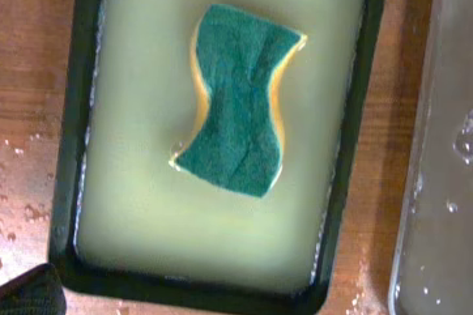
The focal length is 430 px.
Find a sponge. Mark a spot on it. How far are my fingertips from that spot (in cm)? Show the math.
Where the fingertips would meet: at (272, 285), depth ≈ 9.5 cm
Sponge: at (243, 47), depth ≈ 27.8 cm
Ahead = object depth - fingertip depth = 27.8 - 9.5 = 18.3 cm
Right of the fingertips ≈ -2.1 cm
Down from the fingertips ≈ -9.1 cm
Total distance = √(ahead² + right² + down²) = √(18.3² + (-2.1)² + (-9.1)²) = 20.5 cm
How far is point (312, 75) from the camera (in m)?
0.305
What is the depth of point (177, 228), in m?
0.313
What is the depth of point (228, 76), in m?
0.281
